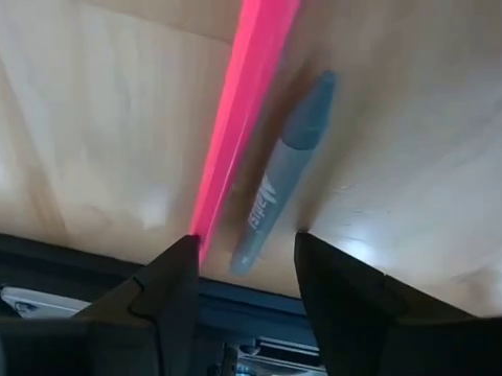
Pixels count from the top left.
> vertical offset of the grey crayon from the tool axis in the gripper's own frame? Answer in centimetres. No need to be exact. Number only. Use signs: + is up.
3
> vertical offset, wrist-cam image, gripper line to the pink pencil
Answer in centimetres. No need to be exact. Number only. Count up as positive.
5
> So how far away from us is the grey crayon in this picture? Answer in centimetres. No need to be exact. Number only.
8
